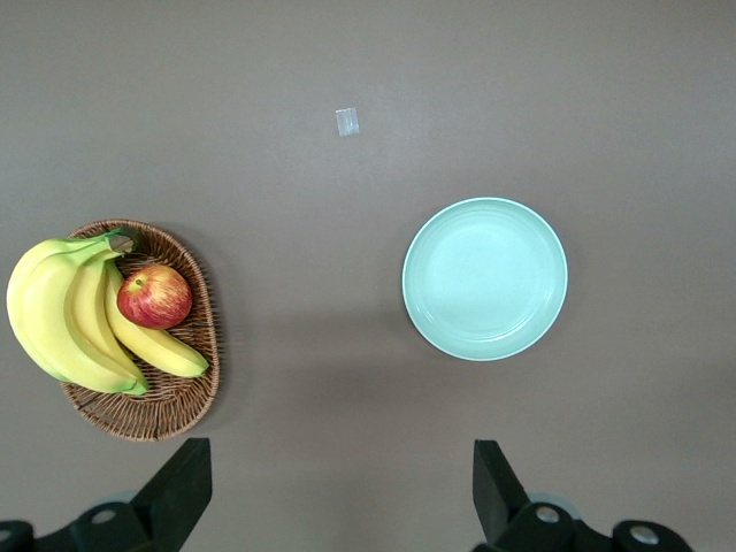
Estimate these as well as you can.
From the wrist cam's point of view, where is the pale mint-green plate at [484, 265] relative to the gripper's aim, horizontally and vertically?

Adjust 14.9 cm right and 4.8 cm up.

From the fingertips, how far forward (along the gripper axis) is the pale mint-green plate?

The pale mint-green plate is 39.0 cm ahead.

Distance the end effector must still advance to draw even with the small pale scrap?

The small pale scrap is 38.7 cm ahead.

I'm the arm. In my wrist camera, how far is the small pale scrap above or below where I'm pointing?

Should be 21.3 cm up.

